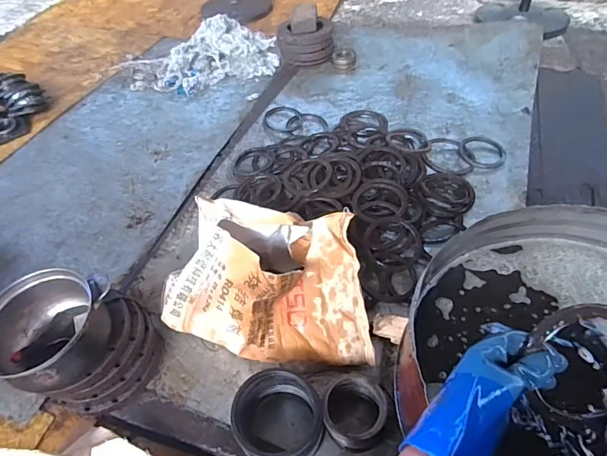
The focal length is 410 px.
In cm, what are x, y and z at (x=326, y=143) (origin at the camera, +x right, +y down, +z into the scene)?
(7.6, -27.6, 135.7)

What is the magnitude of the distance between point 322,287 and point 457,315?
31.1 cm

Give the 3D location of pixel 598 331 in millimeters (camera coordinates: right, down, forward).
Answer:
(462, 162, 648)

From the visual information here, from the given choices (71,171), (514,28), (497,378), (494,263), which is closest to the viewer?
(497,378)

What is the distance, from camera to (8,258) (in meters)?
1.148

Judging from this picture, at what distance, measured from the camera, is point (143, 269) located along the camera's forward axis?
1.074 meters

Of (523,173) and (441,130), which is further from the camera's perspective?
(441,130)

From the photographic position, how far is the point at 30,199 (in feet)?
4.288

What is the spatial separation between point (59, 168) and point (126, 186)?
0.875ft

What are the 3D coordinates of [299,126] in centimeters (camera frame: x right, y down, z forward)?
(-1.4, -36.0, 146.8)

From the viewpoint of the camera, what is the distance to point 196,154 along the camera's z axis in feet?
4.701

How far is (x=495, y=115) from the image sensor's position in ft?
4.582

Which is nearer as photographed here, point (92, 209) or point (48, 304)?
point (48, 304)

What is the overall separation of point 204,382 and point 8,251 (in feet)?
2.422

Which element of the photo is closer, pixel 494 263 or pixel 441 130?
pixel 494 263

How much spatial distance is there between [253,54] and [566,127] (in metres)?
1.196

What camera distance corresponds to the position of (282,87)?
161.0 centimetres

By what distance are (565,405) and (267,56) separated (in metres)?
1.598

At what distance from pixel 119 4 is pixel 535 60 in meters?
1.980

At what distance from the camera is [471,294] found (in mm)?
727

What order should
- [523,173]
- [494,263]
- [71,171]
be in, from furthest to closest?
[71,171] → [523,173] → [494,263]

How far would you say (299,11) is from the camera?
161.4cm

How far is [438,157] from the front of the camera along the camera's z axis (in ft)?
4.351
